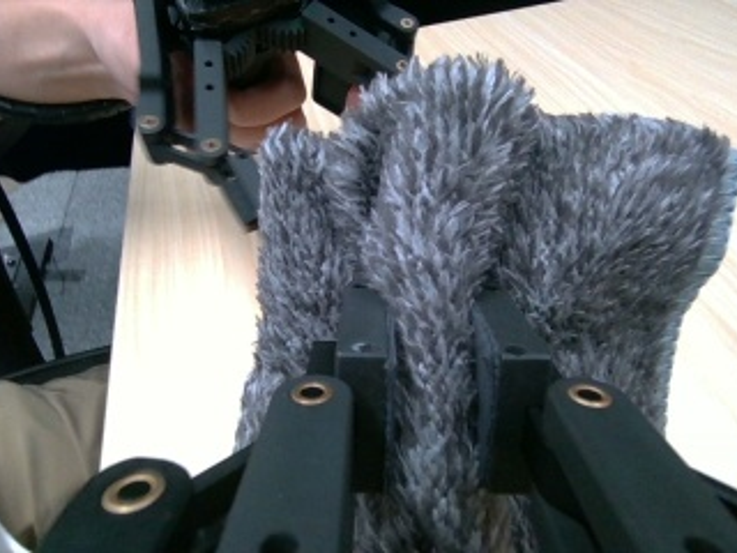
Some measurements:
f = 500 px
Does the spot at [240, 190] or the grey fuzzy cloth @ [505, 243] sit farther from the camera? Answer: Of the spot at [240, 190] and the grey fuzzy cloth @ [505, 243], the camera is farther from the spot at [240, 190].
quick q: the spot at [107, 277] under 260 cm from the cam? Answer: yes
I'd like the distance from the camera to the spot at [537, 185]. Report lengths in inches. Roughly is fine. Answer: The estimated depth of the spot at [537, 185] from the camera is 4 in.
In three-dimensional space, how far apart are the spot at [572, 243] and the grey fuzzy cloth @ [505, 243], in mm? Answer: Going straight from the spot at [572, 243] to the grey fuzzy cloth @ [505, 243] covers 12 mm.
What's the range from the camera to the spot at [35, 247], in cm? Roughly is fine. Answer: In this image, the depth of the spot at [35, 247] is roughly 135 cm.
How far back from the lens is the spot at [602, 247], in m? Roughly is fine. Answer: From where the picture was taken, the spot at [602, 247] is about 0.09 m away.
